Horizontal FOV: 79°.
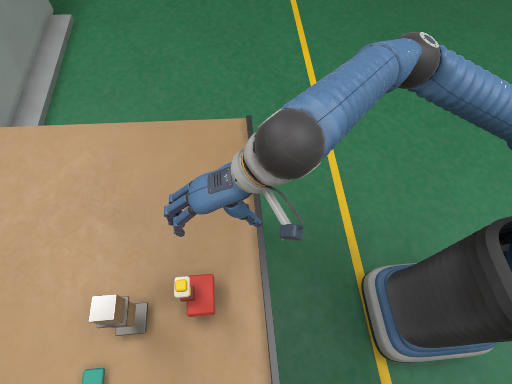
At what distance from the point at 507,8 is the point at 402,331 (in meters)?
3.35

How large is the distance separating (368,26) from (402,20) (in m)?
0.34

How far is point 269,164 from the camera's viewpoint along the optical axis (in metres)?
0.37

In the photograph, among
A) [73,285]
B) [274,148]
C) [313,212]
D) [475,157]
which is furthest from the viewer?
[475,157]

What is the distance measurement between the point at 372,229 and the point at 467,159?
0.90 metres

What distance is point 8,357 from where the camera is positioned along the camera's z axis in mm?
764

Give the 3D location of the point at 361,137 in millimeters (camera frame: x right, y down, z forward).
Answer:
(723, -373, 2137)

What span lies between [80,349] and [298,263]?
1.14m

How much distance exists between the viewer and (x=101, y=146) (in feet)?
3.51

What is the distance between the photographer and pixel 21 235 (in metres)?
0.91

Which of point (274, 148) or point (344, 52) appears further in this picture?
point (344, 52)

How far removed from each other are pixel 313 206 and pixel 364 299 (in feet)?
1.90

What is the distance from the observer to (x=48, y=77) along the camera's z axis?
2197 millimetres

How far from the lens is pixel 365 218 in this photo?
1.85m

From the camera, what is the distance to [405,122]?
2.22m

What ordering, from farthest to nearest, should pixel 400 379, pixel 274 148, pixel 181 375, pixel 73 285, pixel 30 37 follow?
pixel 30 37, pixel 400 379, pixel 73 285, pixel 181 375, pixel 274 148

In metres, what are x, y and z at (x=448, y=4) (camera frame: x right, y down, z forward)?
(1.815, -1.768, 2.941)

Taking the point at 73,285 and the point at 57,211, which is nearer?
the point at 73,285

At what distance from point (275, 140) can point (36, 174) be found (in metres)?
0.98

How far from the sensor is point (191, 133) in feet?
3.65

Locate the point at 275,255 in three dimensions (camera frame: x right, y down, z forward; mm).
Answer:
(107, 350, 1718)

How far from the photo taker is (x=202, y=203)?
1.476 feet

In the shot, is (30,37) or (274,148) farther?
(30,37)
